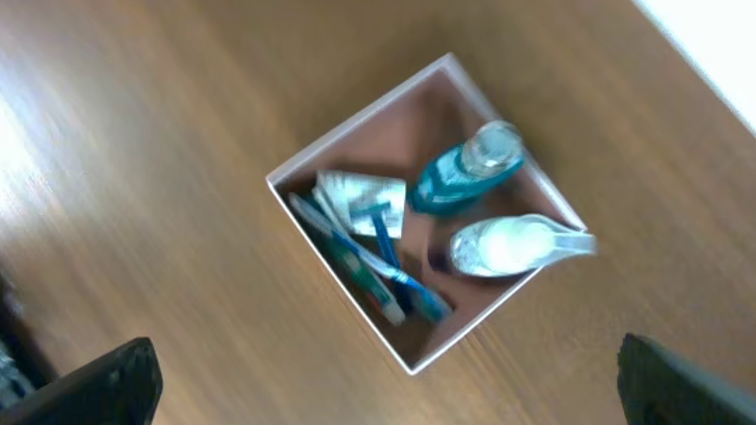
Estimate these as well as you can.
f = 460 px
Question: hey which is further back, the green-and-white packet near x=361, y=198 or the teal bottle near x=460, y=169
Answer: green-and-white packet

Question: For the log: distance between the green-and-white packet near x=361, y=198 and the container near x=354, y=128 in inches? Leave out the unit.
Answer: 3.0

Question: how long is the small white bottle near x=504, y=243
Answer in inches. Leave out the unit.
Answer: 4.2

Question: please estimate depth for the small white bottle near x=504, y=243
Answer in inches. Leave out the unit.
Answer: 13.4

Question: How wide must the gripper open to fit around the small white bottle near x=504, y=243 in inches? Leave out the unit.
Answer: 1.6

